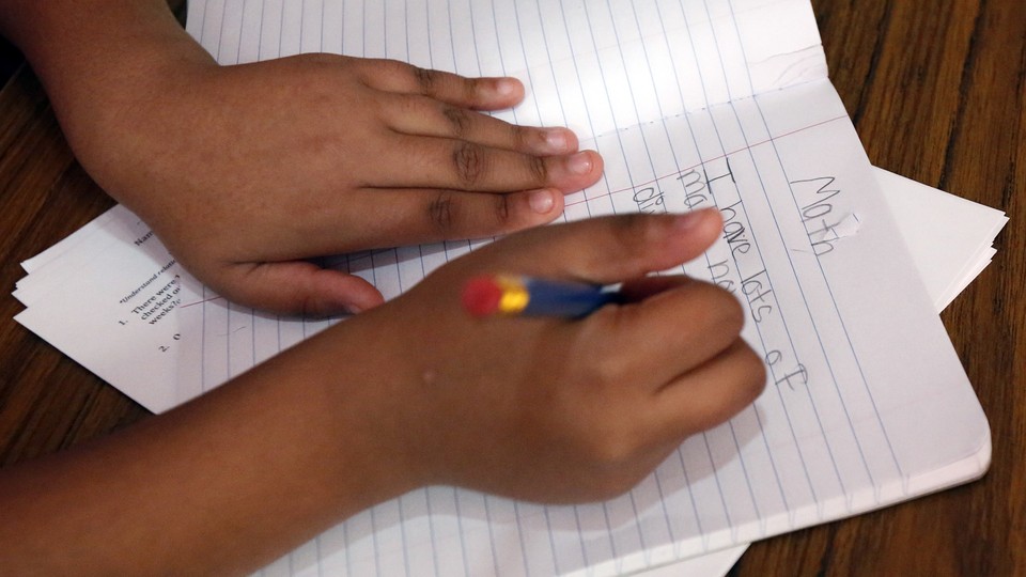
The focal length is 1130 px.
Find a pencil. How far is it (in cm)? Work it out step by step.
Location: (533, 297)
Edge pixels: (463, 295), (620, 298)
Apparent span = √((620 - 463)² + (298 - 295)²) = 157 px
True span ≈ 3.6 cm
Distance from the camera = focal length × true span / apparent span = 1130 × 3.6 / 157 = 25.9 cm
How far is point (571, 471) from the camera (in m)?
0.27
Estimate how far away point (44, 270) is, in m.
0.34
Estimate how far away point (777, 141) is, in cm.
32.3
